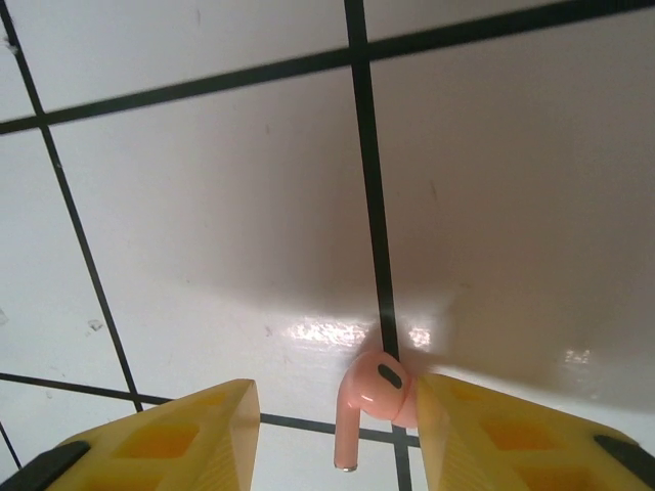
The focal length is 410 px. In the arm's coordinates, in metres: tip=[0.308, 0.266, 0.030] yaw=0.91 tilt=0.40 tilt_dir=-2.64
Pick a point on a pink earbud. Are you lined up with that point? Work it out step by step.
Pink earbud: at (376, 388)
Spot straight below the gripper: (349, 376)
Gap right in the picture ≈ 0.007 m
Gap up in the picture ≈ -0.002 m
Picture right, in the arm's axes = (cos(yaw), sin(yaw)) = (cos(0.91), sin(0.91)) = (0.614, 0.790)
Picture up, in the arm's axes = (-sin(yaw), cos(yaw)) = (-0.790, 0.614)
Move = gap right × picture right + gap up × picture up = 0.007 × (0.614, 0.790) + (-0.002) × (-0.790, 0.614) = (0.006, 0.004) m
New position = tip + move = (0.308, 0.266) + (0.006, 0.004) = (0.314, 0.270) m
Length of the move = √(0.006² + 0.004²) = 0.007 m
Lined up (within 0.02 m)? 0.007 < 0.02, so yes
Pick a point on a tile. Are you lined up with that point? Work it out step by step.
Tile: at (124, 46)
Spot straight below the gripper: (349, 376)
Gap right in the picture ≈ -0.062 m
Gap up in the picture ≈ 0.080 m
Picture right, in the arm's axes = (cos(yaw), sin(yaw)) = (cos(0.91), sin(0.91)) = (0.614, 0.790)
Picture up, in the arm's axes = (-sin(yaw), cos(yaw)) = (-0.790, 0.614)
Move = gap right × picture right + gap up × picture up = -0.062 × (0.614, 0.790) + 0.080 × (-0.790, 0.614) = (-0.101, 0.000) m
New position = tip + move = (0.308, 0.266) + (-0.101, 0.000) = (0.207, 0.266) m
Length of the move = √((-0.101)² + 0.000²) = 0.101 m
Lined up (within 0.02 m)? 0.101 ≥ 0.02, so no
